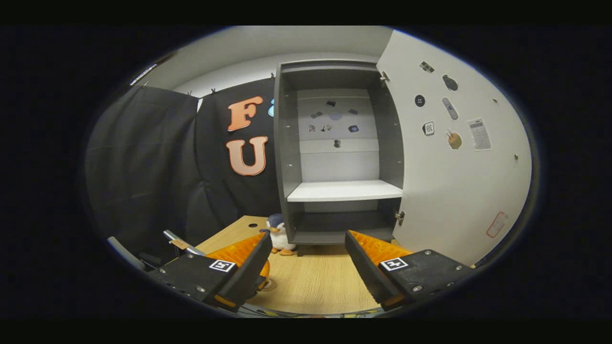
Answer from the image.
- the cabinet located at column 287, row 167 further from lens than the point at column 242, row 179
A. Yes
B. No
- B
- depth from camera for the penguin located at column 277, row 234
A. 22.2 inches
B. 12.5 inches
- A
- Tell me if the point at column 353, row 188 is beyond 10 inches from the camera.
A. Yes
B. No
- A
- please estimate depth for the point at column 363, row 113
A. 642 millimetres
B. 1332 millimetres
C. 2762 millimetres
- A
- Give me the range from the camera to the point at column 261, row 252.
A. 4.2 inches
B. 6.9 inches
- A
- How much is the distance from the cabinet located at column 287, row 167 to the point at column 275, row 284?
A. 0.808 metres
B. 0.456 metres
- B
